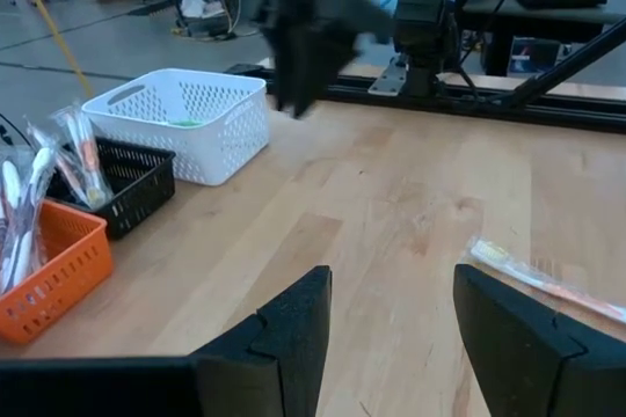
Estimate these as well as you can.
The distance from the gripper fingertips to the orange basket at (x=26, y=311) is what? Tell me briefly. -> Roughly 32.4 cm.
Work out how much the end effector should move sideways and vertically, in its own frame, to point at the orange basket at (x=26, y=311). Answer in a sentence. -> Go 26.5 cm left and 11.4 cm down.
